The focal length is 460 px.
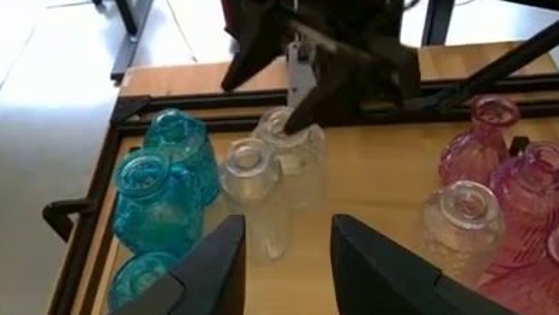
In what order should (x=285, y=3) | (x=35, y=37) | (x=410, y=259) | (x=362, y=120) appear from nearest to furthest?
(x=410, y=259), (x=285, y=3), (x=362, y=120), (x=35, y=37)

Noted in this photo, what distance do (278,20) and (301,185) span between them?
151 mm

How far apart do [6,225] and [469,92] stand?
64.02 inches

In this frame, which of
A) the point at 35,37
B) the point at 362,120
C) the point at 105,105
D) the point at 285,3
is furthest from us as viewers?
the point at 35,37

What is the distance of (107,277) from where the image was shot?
0.585 m

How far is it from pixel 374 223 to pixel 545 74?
376 mm

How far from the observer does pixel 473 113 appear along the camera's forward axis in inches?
15.36

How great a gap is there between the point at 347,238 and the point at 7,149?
212.2 cm

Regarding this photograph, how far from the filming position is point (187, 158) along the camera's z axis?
40.6 cm

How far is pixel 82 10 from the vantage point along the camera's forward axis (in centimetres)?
248.9

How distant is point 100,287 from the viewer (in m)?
0.578

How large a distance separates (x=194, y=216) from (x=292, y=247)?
4.26 inches

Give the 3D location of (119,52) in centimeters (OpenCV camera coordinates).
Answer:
(-79.8, -52.0, 221.0)

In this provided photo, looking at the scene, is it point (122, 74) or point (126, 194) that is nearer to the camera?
point (126, 194)

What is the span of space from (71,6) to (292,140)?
2585mm

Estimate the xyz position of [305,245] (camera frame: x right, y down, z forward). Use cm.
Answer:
(2.4, 8.4, 44.1)

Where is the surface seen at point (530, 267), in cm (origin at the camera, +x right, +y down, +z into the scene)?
(16.2, 7.1, 30.8)

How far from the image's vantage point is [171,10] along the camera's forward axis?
2.398 m

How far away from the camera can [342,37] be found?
14.39 inches

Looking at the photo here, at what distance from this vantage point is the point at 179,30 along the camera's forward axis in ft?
7.489

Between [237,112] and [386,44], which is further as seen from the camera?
[237,112]

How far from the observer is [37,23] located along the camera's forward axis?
2.447 meters

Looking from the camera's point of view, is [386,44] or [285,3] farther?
[285,3]
